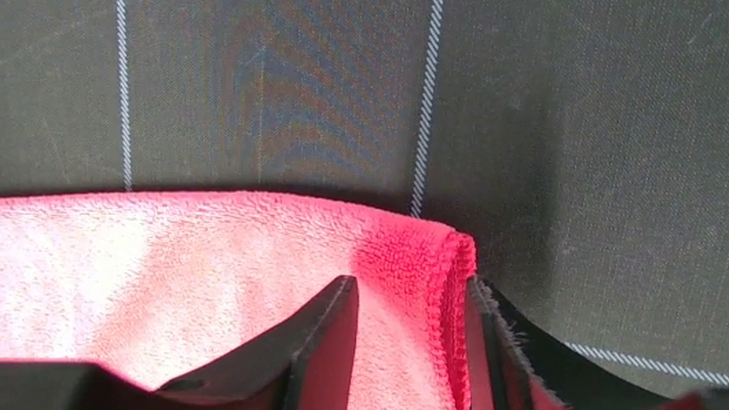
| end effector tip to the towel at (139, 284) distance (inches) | 4.3 |
